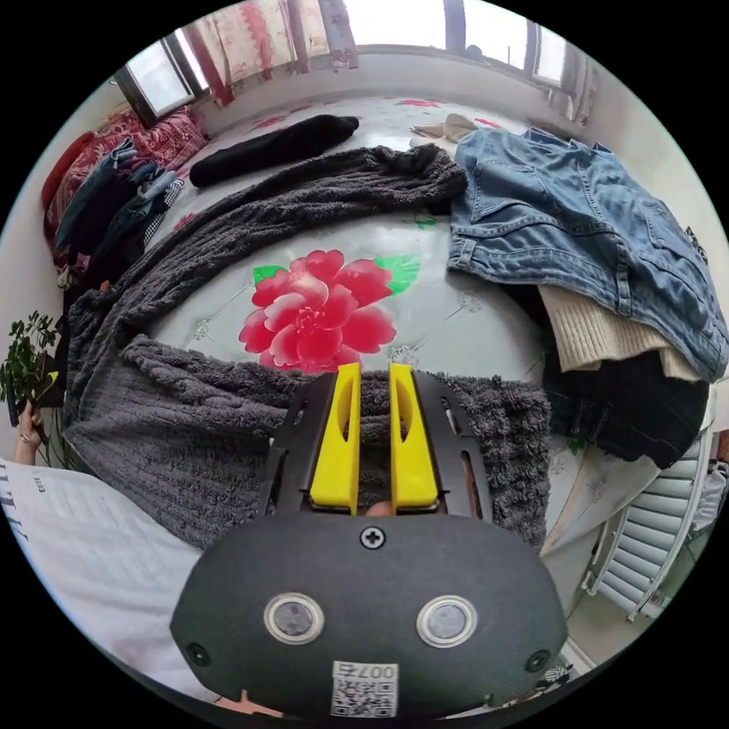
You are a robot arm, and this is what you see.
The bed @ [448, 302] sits 23.7 cm from the camera.
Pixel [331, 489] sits 6.0 cm from the camera.
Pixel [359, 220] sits 29.1 cm from the camera.
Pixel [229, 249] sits 28.2 cm from the camera.
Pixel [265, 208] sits 27.6 cm from the camera.
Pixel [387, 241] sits 27.2 cm from the camera.
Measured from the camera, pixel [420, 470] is 6.4 cm away.
